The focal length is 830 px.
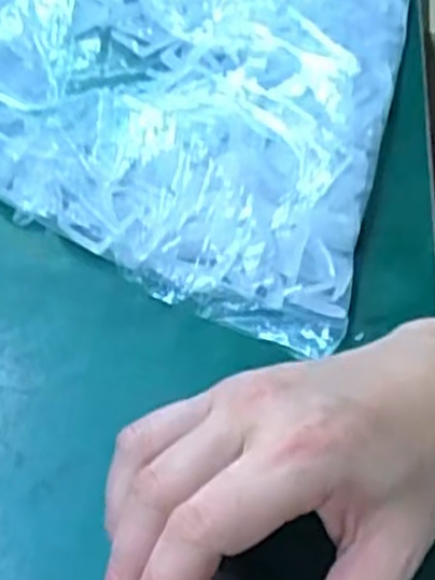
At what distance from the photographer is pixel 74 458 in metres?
0.34

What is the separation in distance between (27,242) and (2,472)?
5.26 inches

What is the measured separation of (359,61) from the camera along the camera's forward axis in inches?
19.71

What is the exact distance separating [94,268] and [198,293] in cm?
5.5

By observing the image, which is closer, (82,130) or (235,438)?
(235,438)

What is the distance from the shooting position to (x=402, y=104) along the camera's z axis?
53.7 centimetres

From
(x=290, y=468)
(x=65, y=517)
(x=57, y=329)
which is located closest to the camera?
(x=290, y=468)

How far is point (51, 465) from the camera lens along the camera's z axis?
0.33 metres

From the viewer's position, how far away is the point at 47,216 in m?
0.42

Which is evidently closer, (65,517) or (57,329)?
(65,517)

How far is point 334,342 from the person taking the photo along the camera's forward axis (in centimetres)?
38.6

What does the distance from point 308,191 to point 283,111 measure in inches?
2.64

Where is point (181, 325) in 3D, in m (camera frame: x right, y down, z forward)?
(-0.017, 0.017, 0.392)

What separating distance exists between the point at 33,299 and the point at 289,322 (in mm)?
122

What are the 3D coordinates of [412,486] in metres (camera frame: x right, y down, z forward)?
(0.065, 0.066, 0.277)

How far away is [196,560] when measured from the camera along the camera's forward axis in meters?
0.24

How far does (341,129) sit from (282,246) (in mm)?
90

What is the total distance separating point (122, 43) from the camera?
1.812 feet

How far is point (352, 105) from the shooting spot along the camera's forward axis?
0.48m

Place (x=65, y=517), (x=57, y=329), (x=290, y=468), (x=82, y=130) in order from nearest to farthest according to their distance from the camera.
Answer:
(x=290, y=468) → (x=65, y=517) → (x=57, y=329) → (x=82, y=130)

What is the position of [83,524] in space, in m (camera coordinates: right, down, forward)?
(-0.053, 0.093, 0.317)

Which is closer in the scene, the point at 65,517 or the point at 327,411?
the point at 327,411

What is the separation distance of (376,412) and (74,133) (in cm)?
23.0
